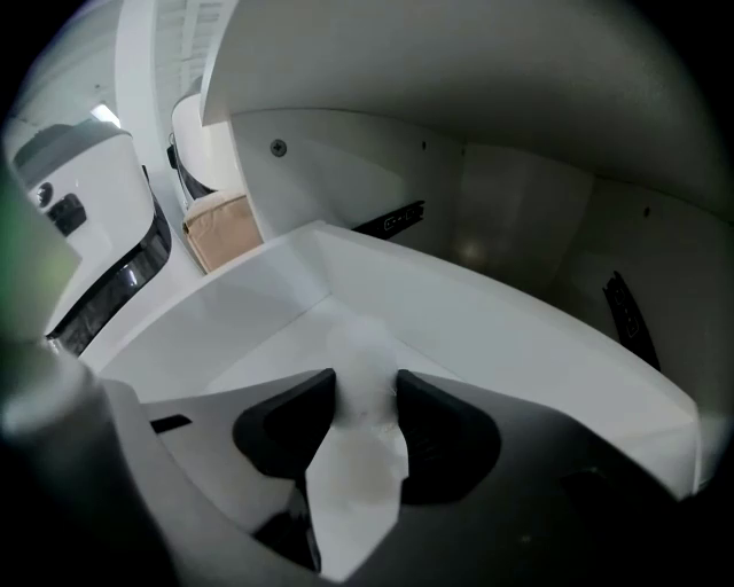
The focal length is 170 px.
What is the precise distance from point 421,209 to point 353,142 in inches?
7.62

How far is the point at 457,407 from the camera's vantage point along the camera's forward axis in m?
0.056

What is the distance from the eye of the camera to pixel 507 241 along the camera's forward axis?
1.361 feet

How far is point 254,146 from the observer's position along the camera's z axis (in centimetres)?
9.5

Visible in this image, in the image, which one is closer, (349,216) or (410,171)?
(349,216)

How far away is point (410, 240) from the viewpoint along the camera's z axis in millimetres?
325

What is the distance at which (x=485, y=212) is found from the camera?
0.426m

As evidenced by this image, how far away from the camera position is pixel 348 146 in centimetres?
15.5

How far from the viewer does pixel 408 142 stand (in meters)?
0.218

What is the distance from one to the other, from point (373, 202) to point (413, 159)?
0.120m

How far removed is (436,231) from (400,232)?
168 millimetres

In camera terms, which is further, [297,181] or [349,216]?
[349,216]

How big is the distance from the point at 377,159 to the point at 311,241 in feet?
0.478

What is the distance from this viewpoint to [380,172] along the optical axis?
20.4 cm

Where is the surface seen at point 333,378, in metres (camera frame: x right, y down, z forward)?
(-0.021, 0.052, 0.093)

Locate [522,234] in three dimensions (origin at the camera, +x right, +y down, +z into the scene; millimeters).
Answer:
(424, -153, 376)

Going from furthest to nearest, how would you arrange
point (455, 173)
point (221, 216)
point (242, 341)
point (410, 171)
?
point (455, 173) > point (410, 171) > point (221, 216) > point (242, 341)
